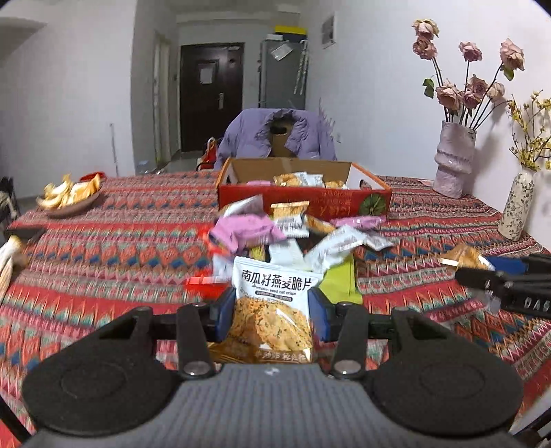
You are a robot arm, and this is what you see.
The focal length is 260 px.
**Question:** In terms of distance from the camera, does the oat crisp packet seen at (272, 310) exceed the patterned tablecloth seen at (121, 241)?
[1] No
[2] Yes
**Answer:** [1] No

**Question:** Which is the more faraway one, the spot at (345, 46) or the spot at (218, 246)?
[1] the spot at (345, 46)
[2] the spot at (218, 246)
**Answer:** [1] the spot at (345, 46)

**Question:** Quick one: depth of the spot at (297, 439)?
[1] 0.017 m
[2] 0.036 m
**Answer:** [2] 0.036 m

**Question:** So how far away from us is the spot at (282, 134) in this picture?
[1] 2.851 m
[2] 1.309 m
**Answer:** [2] 1.309 m

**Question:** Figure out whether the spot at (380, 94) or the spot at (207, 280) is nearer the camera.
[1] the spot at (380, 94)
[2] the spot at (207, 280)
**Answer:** [2] the spot at (207, 280)

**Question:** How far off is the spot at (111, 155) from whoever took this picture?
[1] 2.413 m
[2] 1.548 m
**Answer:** [1] 2.413 m

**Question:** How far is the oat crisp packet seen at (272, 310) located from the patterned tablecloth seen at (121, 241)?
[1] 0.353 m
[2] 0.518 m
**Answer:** [1] 0.353 m

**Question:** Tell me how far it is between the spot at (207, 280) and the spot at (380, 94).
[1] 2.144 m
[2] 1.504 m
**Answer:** [2] 1.504 m

